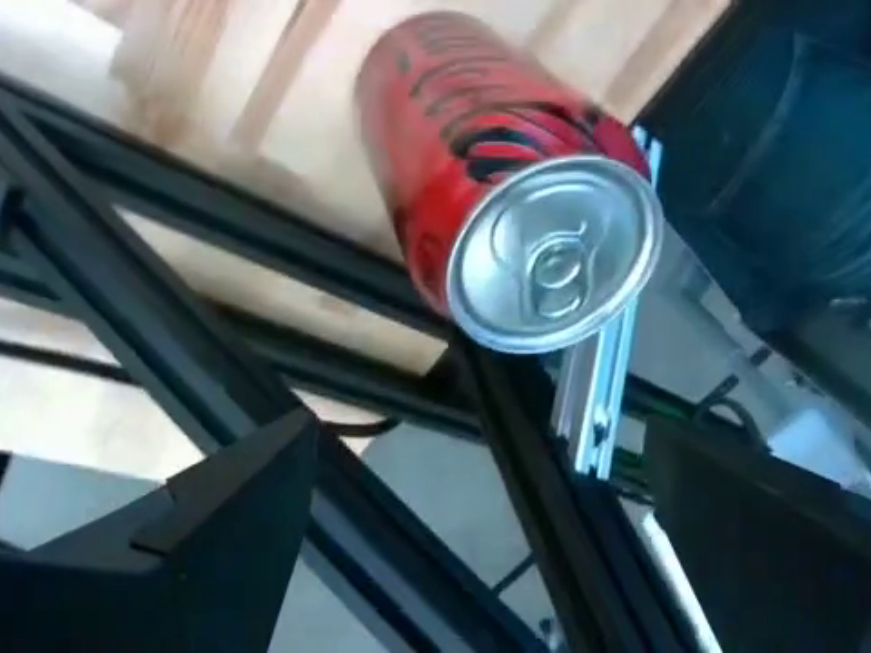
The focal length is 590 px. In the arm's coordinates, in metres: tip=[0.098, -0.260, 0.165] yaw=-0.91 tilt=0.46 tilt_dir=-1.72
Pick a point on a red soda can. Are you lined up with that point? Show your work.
Red soda can: at (510, 202)
Where the gripper would land: (313, 129)
Gap right in the picture ~ 0.024 m
Gap up in the picture ~ 0.023 m, after correcting for the viewing angle (in raw pixels, the point is below the landing spot)
Picture right, in the arm's axes = (cos(yaw), sin(yaw)) = (cos(-0.91), sin(-0.91)) = (0.614, -0.790)
Picture up, in the arm's axes = (-sin(yaw), cos(yaw)) = (0.790, 0.614)
Move = gap right * picture right + gap up * picture up = 0.024 * (0.614, -0.790) + 0.023 * (0.790, 0.614) = (0.033, -0.005) m
Goal = tip + move = (0.098, -0.260) + (0.033, -0.005) = (0.131, -0.265) m
Length of the move = sqrt(0.033**2 + (-0.005)**2) = 0.033 m
Lined up (within 0.02 m)? 0.033 >= 0.02, so no
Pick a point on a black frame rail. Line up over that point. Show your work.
Black frame rail: at (167, 345)
Where the gripper would land: (313, 129)
Gap right in the picture ~ -0.059 m
Gap up in the picture ~ -0.015 m
Picture right, in the arm's axes = (cos(yaw), sin(yaw)) = (cos(-0.91), sin(-0.91)) = (0.614, -0.790)
Picture up, in the arm's axes = (-sin(yaw), cos(yaw)) = (0.790, 0.614)
Move = gap right * picture right + gap up * picture up = -0.059 * (0.614, -0.790) + (-0.015) * (0.790, 0.614) = (-0.048, 0.037) m
Goal = tip + move = (0.098, -0.260) + (-0.048, 0.037) = (0.050, -0.223) m
Length of the move = sqrt((-0.048)**2 + 0.037**2) = 0.061 m
Lined up already (within 0.02 m)? 0.061 >= 0.02, so no
